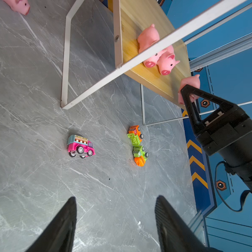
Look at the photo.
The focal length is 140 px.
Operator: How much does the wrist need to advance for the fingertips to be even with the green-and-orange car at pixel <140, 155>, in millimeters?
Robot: Approximately 252 mm.
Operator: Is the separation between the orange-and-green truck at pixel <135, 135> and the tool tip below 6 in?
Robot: No
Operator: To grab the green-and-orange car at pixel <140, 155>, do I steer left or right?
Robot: Right, judging by the image.
